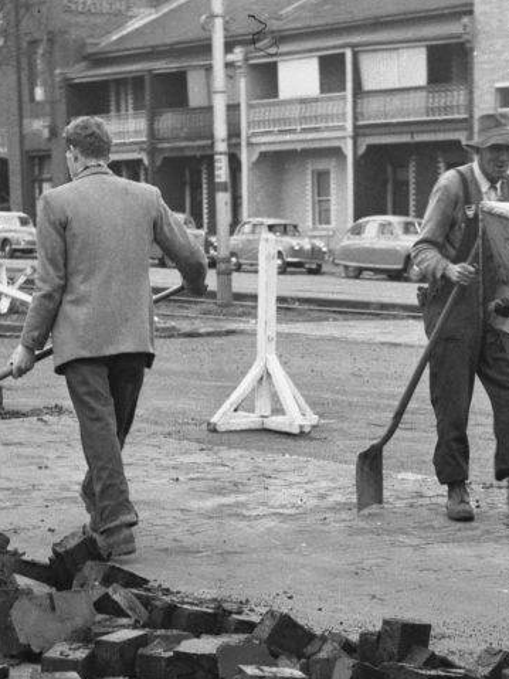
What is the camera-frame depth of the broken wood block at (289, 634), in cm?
590.6
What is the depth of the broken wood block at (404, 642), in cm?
575.4
